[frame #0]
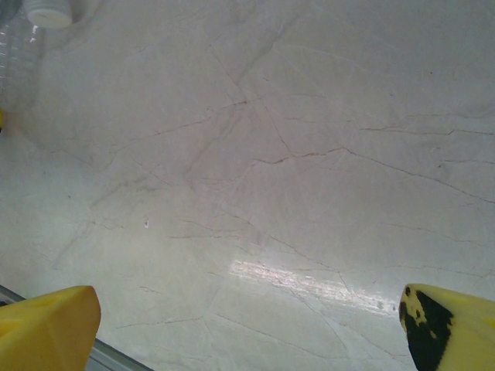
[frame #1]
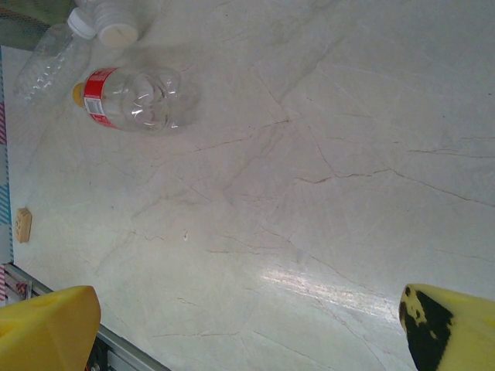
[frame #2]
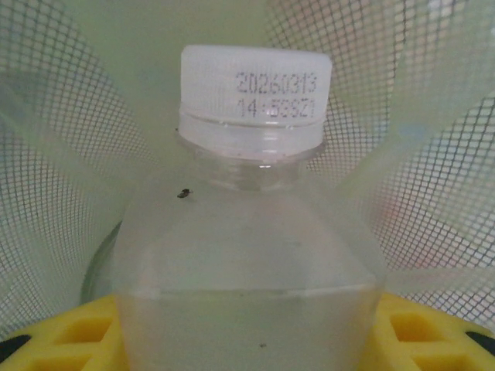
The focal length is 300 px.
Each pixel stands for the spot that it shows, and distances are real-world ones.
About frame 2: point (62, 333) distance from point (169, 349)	2.4 centimetres
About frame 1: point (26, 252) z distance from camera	58.6 centimetres
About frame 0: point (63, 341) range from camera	7.7 centimetres
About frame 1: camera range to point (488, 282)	17.1 centimetres
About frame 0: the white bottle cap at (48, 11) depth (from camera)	28.7 centimetres
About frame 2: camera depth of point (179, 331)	5.7 centimetres
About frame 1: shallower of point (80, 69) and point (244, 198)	point (244, 198)
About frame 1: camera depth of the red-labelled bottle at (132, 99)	26.3 centimetres
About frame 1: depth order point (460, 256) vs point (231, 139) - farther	point (231, 139)
